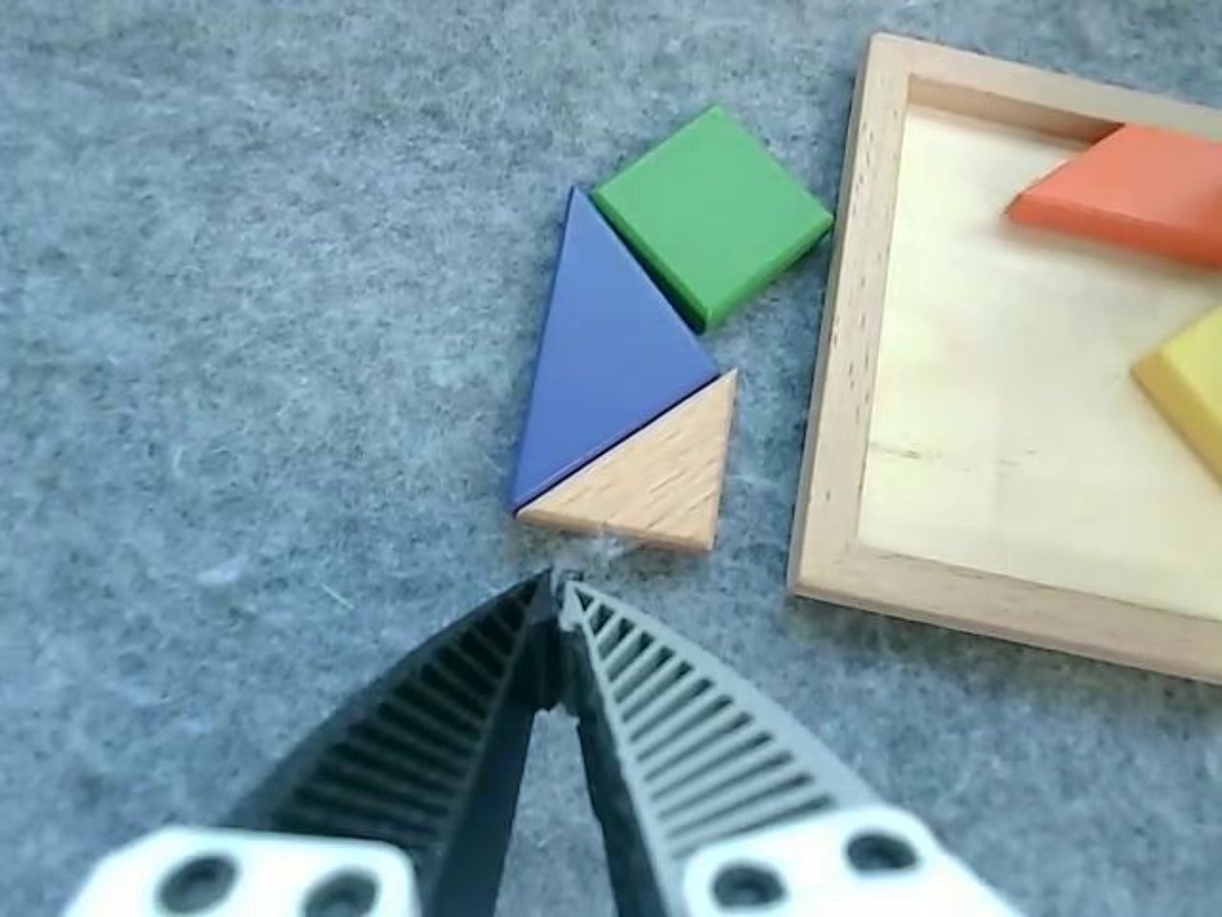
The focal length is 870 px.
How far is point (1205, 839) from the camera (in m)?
0.149
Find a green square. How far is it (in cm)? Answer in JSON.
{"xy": [711, 213], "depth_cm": 16.0}
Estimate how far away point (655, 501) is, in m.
0.145
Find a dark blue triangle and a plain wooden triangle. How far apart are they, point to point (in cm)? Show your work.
Dark blue triangle: at (611, 352), depth ~ 15.2 cm
Plain wooden triangle: at (650, 488), depth ~ 14.6 cm
Gap across the image ~ 2.4 cm
Depth gap = 15.2 - 14.6 = 0.6 cm
Total distance = sqrt(gap across the image**2 + depth gap**2) = sqrt(2.4**2 + 0.6**2) = 2.5 cm
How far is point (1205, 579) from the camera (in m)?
0.159
